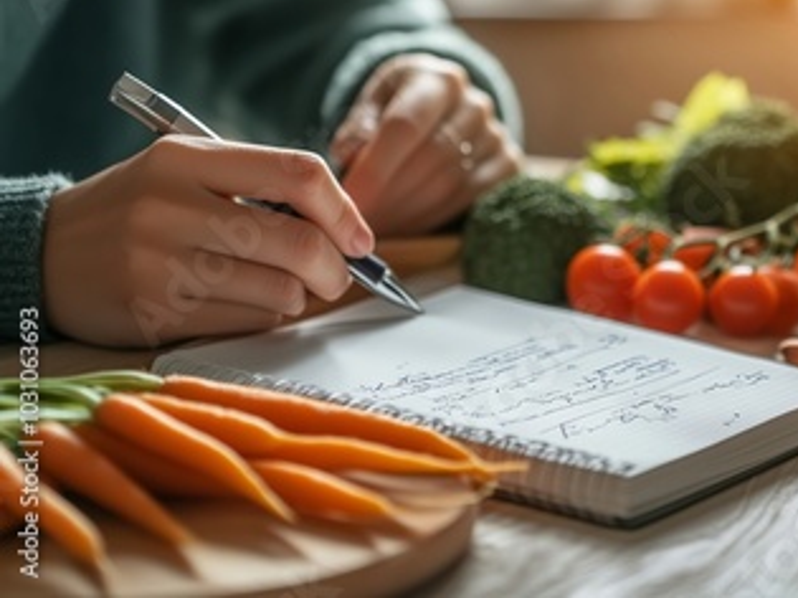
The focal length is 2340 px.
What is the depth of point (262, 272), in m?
0.745
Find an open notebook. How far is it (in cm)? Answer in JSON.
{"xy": [551, 396], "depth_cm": 67.9}
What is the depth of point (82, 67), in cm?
104.5
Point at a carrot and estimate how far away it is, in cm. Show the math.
Location: (300, 444)
Edges: (140, 396), (487, 477)
Apparent span = sqrt((487 - 140)^2 + (477 - 396)^2) = 356 px
True span ≈ 9.3 cm
Distance from the camera = focal length * true span / apparent span = 2340 * 9.3 / 356 = 61.1 cm
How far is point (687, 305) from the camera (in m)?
0.805
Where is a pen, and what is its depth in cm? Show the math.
Location: (191, 125)
Edges: (117, 82), (421, 310)
Apparent span = sqrt((421 - 117)^2 + (310 - 82)^2) = 380 px
True span ≈ 12.2 cm
Distance from the camera = focal length * true span / apparent span = 2340 * 12.2 / 380 = 75.1 cm
